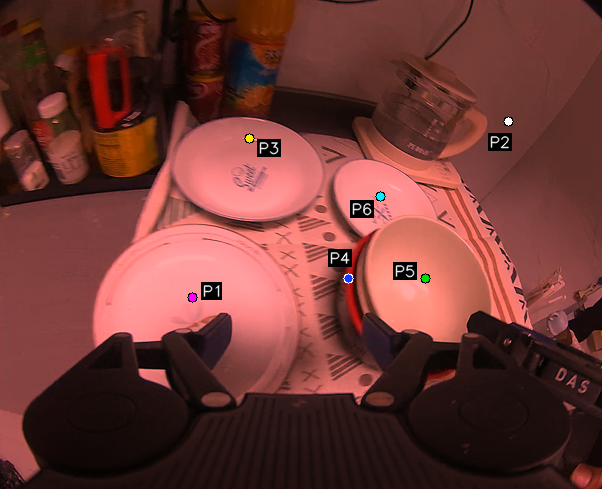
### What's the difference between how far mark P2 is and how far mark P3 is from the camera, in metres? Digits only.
0.218

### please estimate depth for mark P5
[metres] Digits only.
0.304

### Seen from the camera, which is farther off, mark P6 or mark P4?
mark P6

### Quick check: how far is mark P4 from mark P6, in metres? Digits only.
0.227

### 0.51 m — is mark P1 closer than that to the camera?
Yes

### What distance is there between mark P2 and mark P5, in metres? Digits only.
0.733

